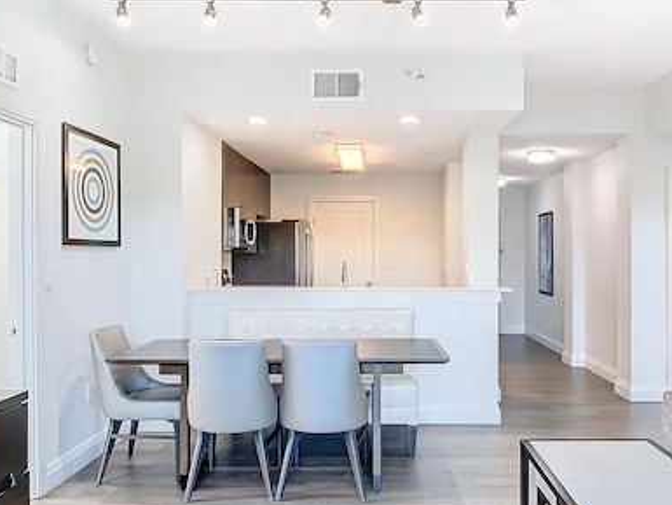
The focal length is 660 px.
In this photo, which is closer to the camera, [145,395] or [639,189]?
[145,395]

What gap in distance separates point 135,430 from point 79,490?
1.65ft

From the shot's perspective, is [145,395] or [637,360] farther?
[637,360]

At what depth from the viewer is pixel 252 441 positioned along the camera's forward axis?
470cm

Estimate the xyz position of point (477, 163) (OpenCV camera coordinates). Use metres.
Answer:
(1.22, -0.77, 5.65)

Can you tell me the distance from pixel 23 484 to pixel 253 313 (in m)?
2.40

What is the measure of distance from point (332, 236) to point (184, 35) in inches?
196

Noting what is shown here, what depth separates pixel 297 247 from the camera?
281 inches

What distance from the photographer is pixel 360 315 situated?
4.80 meters

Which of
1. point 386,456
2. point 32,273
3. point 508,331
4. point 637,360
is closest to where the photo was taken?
point 32,273

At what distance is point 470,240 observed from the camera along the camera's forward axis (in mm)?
5559

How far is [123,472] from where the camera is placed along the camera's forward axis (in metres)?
4.04

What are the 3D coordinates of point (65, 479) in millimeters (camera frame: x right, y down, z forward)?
(-1558, 1311, 3902)

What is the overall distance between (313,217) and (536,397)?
4.24 m

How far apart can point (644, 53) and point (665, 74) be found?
2.33 feet

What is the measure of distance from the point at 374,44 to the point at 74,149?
207 cm

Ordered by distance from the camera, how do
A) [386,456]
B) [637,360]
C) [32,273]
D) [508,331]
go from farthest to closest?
1. [508,331]
2. [637,360]
3. [386,456]
4. [32,273]

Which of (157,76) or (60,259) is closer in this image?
(60,259)

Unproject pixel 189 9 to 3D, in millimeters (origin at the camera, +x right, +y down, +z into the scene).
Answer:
(-864, -1436, 3950)

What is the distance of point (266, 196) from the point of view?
854cm

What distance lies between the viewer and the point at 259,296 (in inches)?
198

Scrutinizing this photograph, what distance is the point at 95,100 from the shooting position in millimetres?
4296

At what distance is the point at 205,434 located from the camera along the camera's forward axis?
12.6 feet
